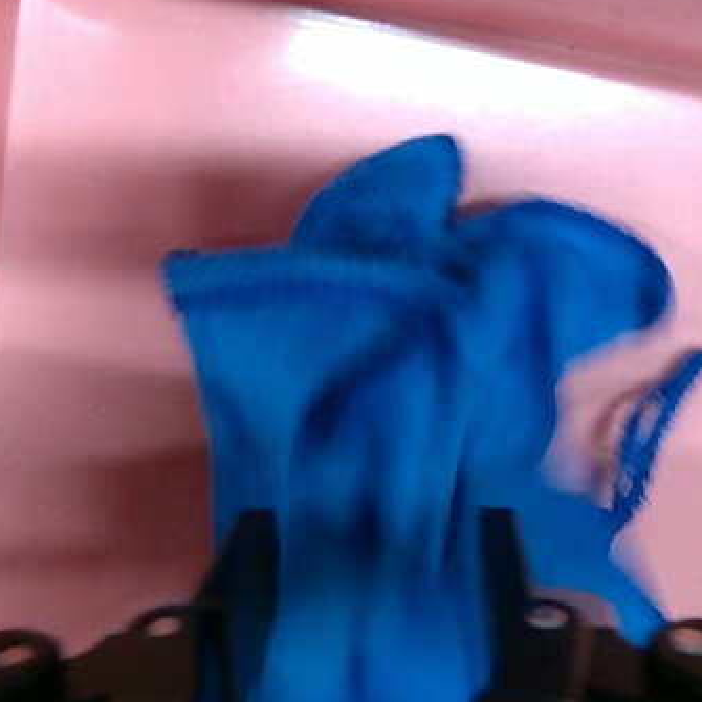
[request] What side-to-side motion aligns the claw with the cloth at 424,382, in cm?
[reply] right by 1.0
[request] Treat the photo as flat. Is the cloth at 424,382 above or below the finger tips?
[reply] above
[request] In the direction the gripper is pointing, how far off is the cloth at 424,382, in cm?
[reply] 1.0
